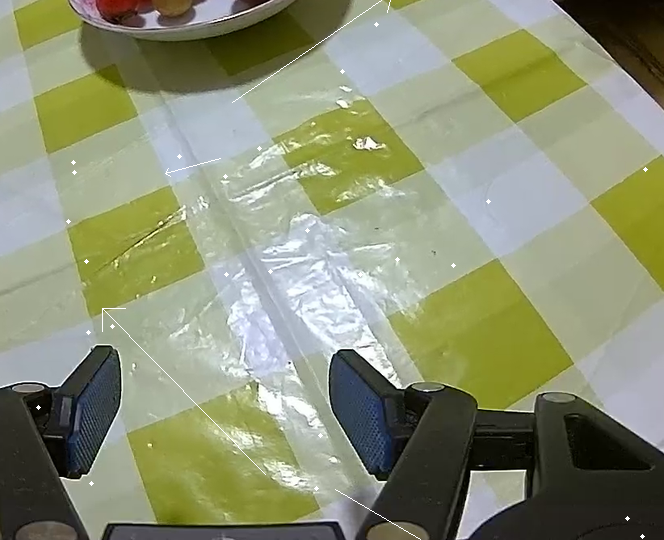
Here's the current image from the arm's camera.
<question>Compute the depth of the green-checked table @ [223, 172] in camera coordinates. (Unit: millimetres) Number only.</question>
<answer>281</answer>
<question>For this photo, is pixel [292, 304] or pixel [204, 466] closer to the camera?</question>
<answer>pixel [204, 466]</answer>
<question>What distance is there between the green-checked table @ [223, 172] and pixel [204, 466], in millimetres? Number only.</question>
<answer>140</answer>
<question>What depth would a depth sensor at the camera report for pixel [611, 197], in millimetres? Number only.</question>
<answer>259</answer>
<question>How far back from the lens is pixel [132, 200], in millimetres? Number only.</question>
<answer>275</answer>
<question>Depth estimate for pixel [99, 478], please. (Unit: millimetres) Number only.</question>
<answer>204</answer>
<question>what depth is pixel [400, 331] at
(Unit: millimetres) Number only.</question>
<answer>235</answer>
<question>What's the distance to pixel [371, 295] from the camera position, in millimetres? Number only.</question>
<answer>243</answer>
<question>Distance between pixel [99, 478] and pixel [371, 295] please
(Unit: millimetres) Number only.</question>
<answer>128</answer>
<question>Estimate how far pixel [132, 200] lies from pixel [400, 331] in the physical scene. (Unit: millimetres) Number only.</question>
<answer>141</answer>
